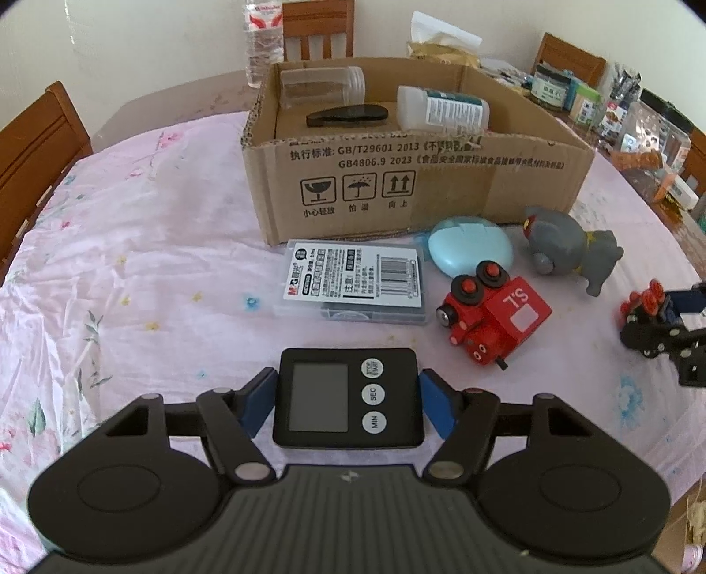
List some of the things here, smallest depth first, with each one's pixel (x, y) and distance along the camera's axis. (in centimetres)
black plastic object: [535, 488], 4.9 cm
red toy train: [490, 313], 15.3 cm
grey toy elephant: [558, 244], 17.3 cm
cardboard box: [304, 182], 17.4 cm
clear plastic case: [380, 282], 18.5 cm
light blue oval case: [456, 245], 19.1 cm
white plastic bottle: [419, 108], 25.3 cm
black plastic object: [366, 114], 29.3 cm
clear plastic jar: [332, 87], 30.2 cm
clear water bottle: [263, 27], 35.2 cm
clear plastic jar: [550, 88], 42.0 cm

